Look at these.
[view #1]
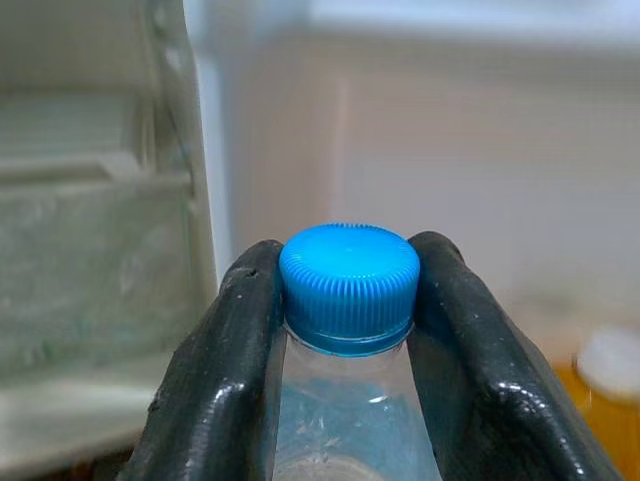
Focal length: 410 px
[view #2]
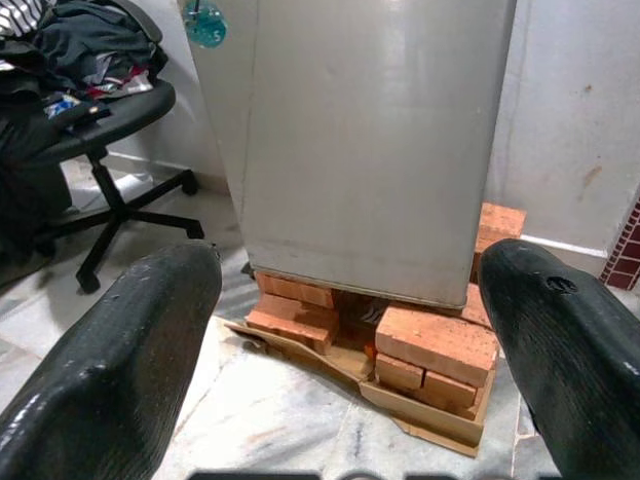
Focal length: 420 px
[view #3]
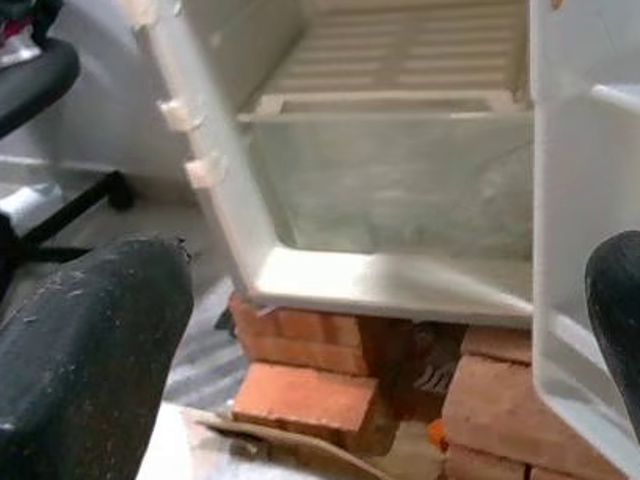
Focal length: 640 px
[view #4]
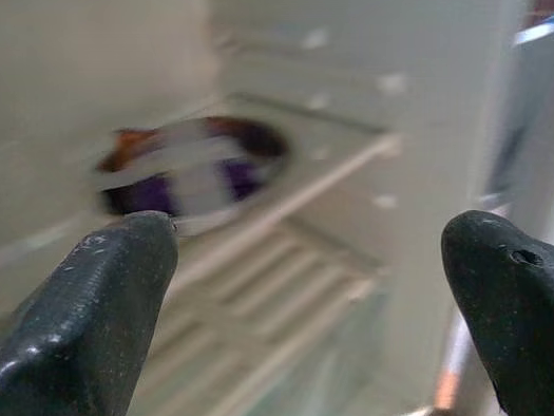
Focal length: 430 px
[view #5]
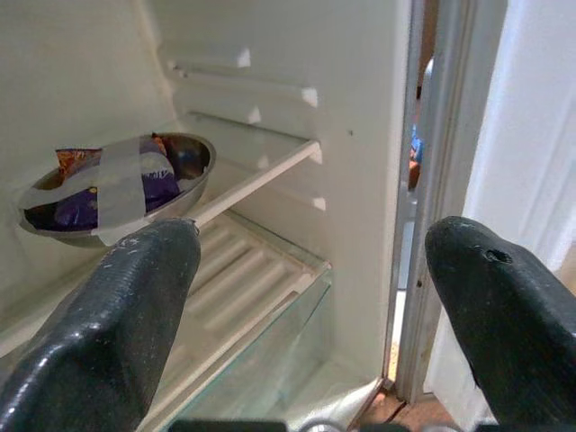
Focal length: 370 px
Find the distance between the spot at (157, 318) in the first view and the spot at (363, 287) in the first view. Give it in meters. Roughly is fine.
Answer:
approx. 0.44 m
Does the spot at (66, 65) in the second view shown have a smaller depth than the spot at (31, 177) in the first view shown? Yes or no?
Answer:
no
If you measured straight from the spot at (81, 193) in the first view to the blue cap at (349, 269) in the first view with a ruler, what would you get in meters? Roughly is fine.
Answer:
approx. 0.36 m
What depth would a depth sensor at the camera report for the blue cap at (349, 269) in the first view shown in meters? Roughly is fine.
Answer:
approx. 0.08 m
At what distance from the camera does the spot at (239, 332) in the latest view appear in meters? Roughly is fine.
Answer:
approx. 0.41 m
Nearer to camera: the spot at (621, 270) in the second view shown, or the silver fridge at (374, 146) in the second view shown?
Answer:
the silver fridge at (374, 146) in the second view shown
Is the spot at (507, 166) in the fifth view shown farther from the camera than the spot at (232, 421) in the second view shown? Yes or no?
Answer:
no
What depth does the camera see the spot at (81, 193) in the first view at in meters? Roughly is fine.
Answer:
approx. 0.36 m
